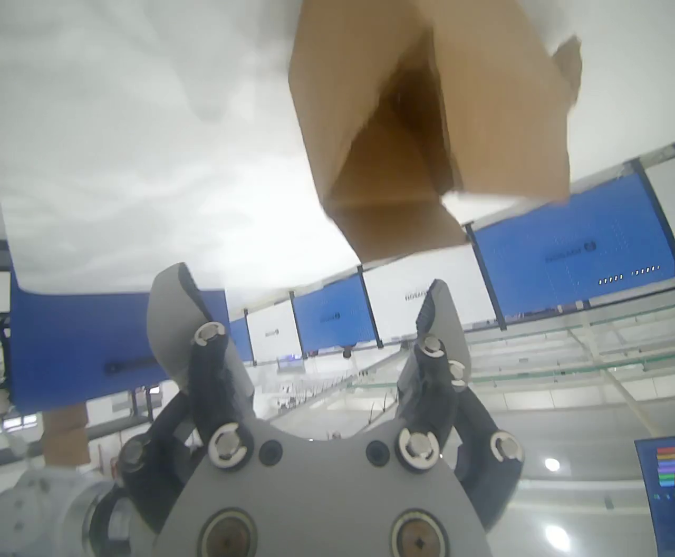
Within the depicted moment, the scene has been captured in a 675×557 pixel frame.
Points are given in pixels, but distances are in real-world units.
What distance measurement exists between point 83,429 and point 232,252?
1.886 ft

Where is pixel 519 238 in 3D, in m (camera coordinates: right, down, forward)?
(1.953, -0.404, 2.509)

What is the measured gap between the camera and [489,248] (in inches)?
104.72

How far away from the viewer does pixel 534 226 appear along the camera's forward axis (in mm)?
2440

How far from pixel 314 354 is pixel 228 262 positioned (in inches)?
152.43

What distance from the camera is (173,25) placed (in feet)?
0.324

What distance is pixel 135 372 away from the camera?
1.594 ft

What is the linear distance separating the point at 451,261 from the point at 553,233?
971 millimetres

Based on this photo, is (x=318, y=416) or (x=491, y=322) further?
(x=318, y=416)

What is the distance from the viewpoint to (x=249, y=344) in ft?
16.366

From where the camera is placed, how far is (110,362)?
1.487ft

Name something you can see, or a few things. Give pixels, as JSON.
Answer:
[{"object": "carton", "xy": [507, 106]}]

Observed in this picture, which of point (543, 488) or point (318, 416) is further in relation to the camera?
point (318, 416)

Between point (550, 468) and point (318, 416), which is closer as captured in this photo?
point (550, 468)

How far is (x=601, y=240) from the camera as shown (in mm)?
2070

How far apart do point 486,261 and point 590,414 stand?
10.663 feet

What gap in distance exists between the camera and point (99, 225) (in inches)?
8.98

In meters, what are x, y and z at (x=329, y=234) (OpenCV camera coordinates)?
(0.003, -0.070, 0.407)
